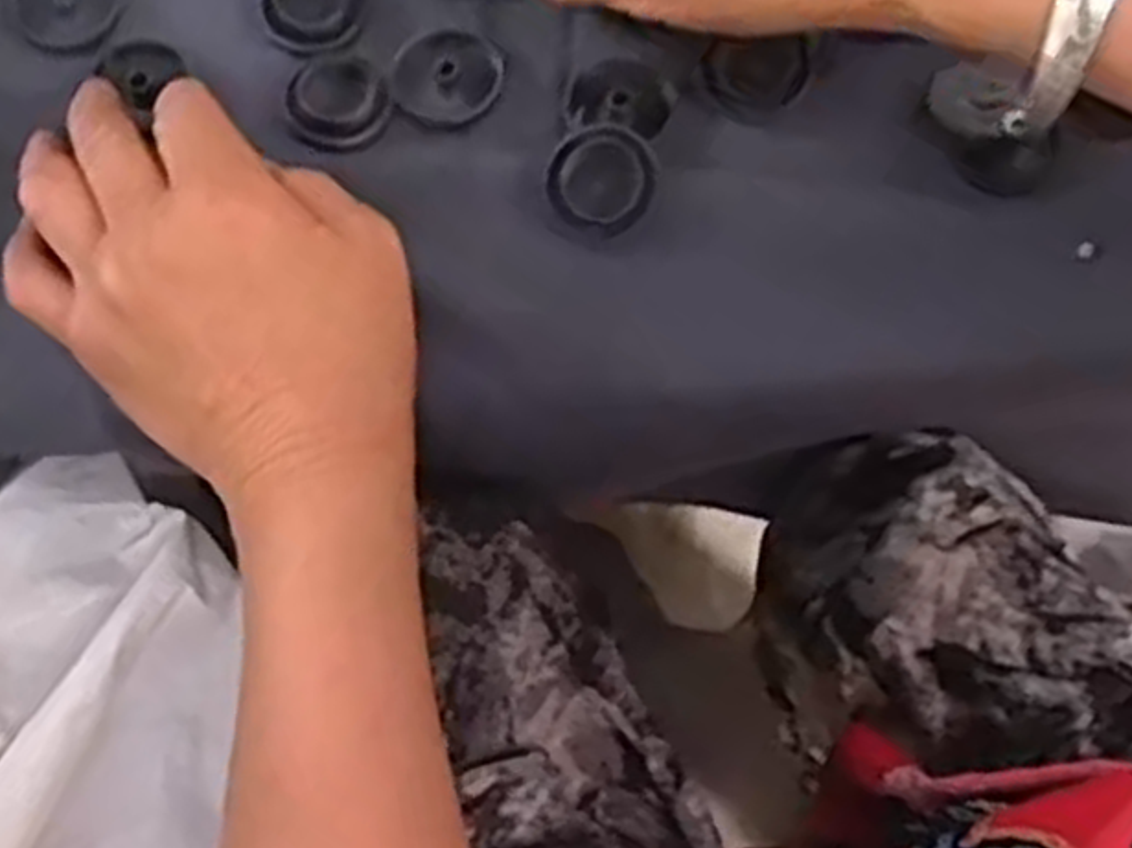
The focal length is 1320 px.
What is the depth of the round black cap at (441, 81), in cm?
40.8
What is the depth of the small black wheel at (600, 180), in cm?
38.6
